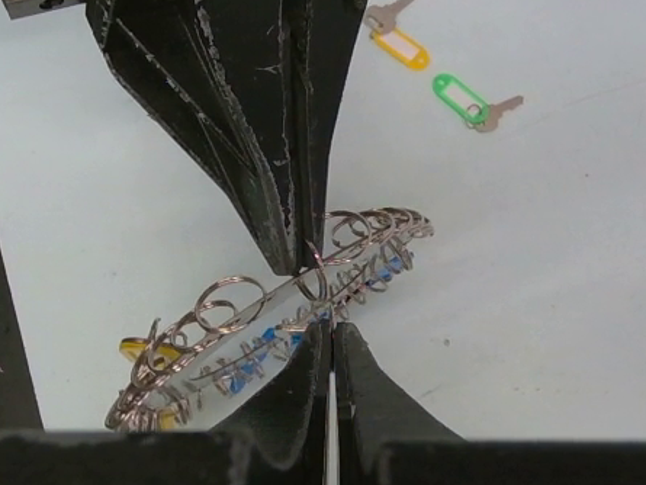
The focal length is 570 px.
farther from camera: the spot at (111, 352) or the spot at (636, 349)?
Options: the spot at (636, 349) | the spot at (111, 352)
the spot at (636, 349)
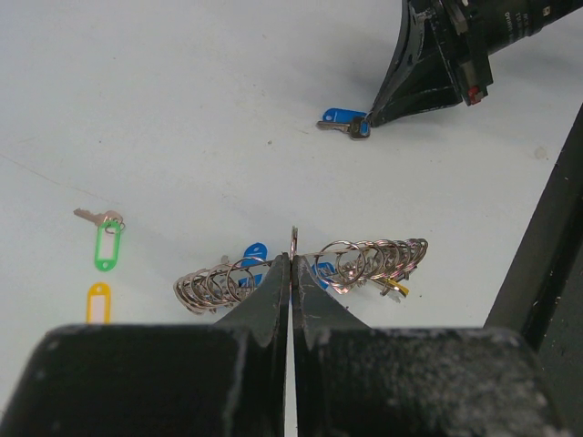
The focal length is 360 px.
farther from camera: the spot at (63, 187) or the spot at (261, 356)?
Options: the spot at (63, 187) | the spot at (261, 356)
the spot at (63, 187)
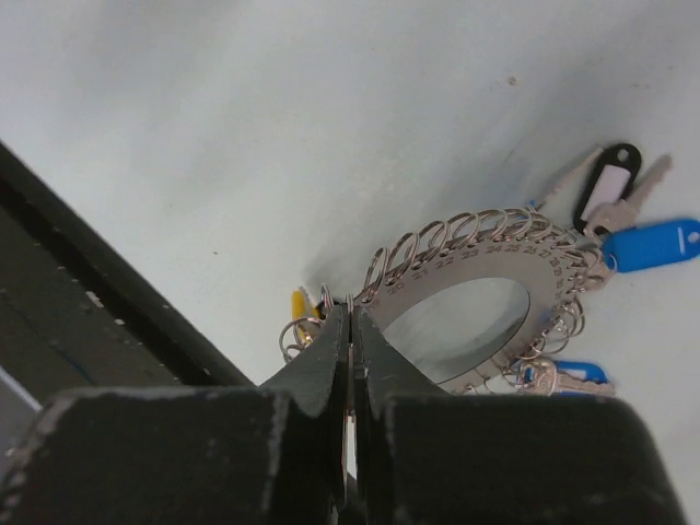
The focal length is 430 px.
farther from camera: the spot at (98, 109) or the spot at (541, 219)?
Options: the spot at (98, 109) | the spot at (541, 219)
the spot at (98, 109)
